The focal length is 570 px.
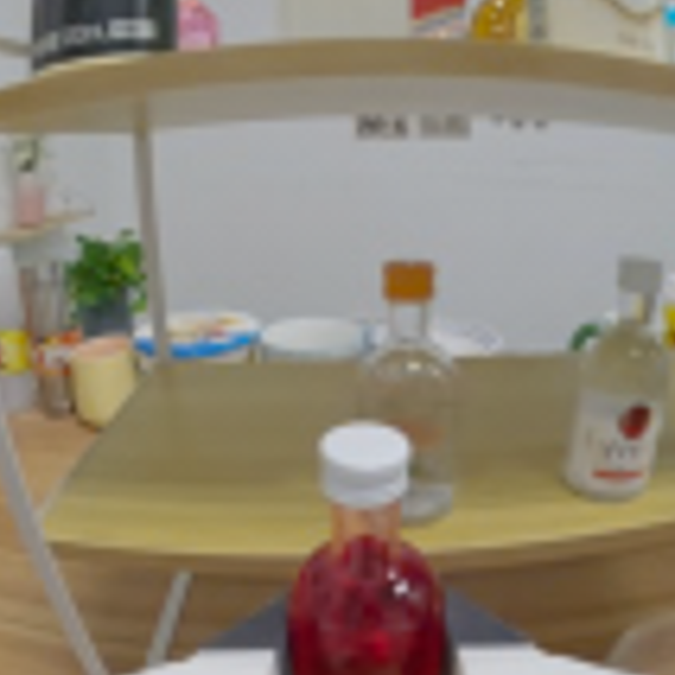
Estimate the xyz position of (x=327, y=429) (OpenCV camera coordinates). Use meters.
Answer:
(-0.005, 0.047, 0.282)

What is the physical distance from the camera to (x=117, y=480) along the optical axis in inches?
9.35

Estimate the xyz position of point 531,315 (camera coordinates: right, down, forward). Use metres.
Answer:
(0.751, -0.084, 2.067)

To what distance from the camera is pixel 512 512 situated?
0.679 ft

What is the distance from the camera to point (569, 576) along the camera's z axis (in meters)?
0.365

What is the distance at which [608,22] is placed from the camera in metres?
0.142

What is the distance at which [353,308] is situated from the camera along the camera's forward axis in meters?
2.068

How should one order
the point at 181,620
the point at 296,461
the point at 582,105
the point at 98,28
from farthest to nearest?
the point at 181,620, the point at 296,461, the point at 582,105, the point at 98,28

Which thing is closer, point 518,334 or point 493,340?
point 493,340

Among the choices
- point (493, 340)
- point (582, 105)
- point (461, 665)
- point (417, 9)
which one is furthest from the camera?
point (417, 9)

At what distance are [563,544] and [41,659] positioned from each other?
0.335m

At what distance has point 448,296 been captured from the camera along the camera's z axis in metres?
2.048

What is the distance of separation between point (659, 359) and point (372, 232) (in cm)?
182.8

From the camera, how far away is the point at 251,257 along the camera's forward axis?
2009 millimetres

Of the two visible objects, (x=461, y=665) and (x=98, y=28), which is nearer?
(x=461, y=665)

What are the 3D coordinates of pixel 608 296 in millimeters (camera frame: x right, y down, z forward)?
(1078, -162, 2036)

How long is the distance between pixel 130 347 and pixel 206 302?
1480 mm

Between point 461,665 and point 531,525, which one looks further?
point 531,525

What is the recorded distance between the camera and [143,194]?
339 mm

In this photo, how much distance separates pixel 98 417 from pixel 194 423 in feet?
1.238

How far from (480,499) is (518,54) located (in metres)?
0.168

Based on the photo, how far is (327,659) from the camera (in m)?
0.097

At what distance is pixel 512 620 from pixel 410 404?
242 millimetres
